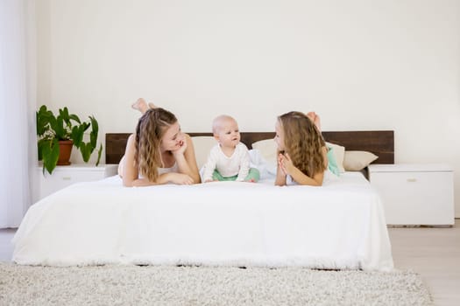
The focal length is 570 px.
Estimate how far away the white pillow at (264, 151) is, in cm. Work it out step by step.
Endpoints: (273, 138), (273, 166)
True span ≈ 21.6 cm
Apparent span = 166 - 138 = 28 px
Distance from the camera = focal length × true span / apparent span = 570 × 21.6 / 28 = 439.7 cm
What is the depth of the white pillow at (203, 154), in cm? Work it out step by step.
Endpoints: (200, 136), (200, 169)
True span ≈ 25.4 cm
Apparent span = 169 - 136 = 33 px
Distance from the camera = focal length × true span / apparent span = 570 × 25.4 / 33 = 438.7 cm
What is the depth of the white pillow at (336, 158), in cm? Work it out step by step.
Endpoints: (335, 144), (337, 175)
True span ≈ 23.0 cm
Apparent span = √((337 - 335)² + (175 - 144)²) = 31 px
Distance from the camera = focal length × true span / apparent span = 570 × 23.0 / 31 = 422.9 cm
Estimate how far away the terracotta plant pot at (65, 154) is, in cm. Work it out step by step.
Endpoints: (66, 140), (63, 165)
True span ≈ 20.7 cm
Apparent span = √((66 - 63)² + (165 - 140)²) = 25 px
Distance from the camera = focal length × true span / apparent span = 570 × 20.7 / 25 = 472.0 cm
